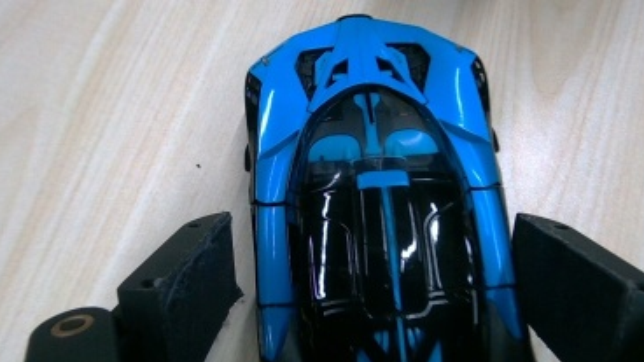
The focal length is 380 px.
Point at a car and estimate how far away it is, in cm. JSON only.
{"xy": [392, 333], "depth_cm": 7.2}
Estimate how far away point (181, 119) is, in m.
0.13
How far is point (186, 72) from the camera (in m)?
0.13
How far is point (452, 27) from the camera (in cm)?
13.6
